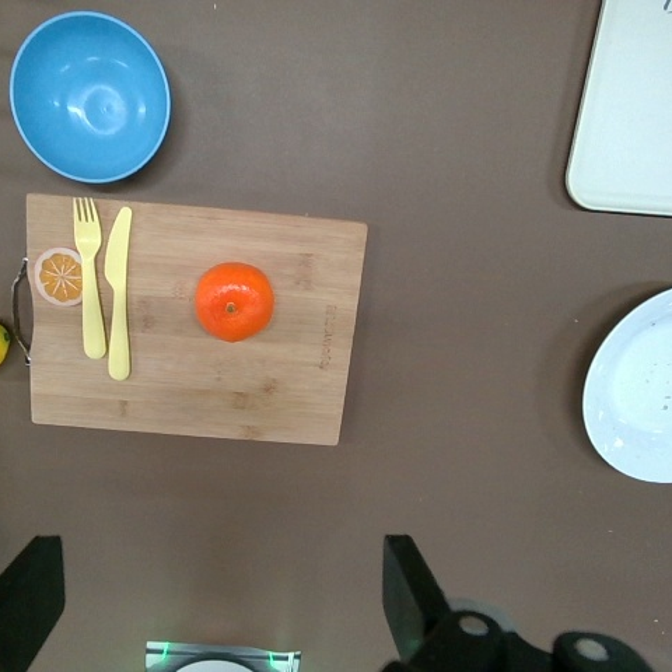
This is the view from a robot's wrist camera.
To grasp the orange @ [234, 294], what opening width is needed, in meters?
approximately 0.072 m

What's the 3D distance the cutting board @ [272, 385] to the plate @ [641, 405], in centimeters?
approximately 41.1 cm

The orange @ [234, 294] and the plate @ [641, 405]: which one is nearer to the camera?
the orange

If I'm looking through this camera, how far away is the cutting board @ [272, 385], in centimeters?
approximately 57.0 cm

